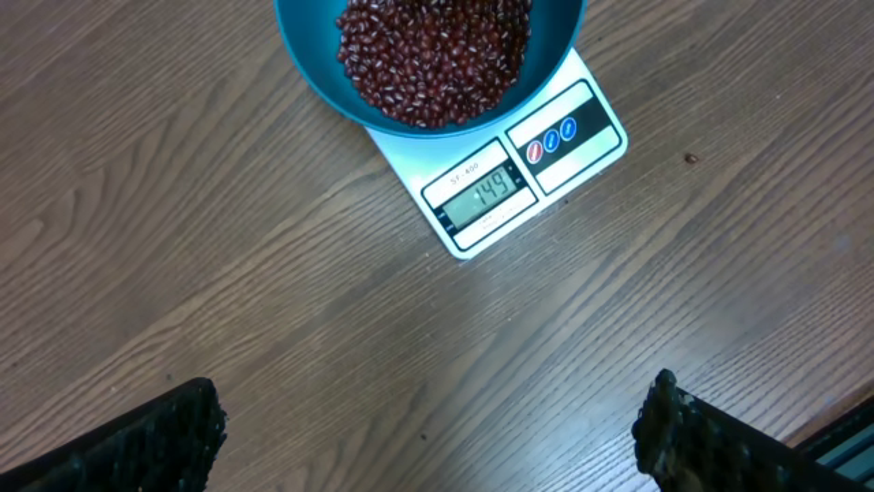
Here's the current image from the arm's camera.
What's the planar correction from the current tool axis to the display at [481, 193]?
The gripper should go 3.1 cm to the right and 3.5 cm down.
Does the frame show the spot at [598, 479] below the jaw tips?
Yes.
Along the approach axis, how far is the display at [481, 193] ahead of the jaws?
The display at [481, 193]: 23.6 cm.
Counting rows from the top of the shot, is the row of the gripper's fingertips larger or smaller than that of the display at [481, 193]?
The row number is larger for the gripper's fingertips.
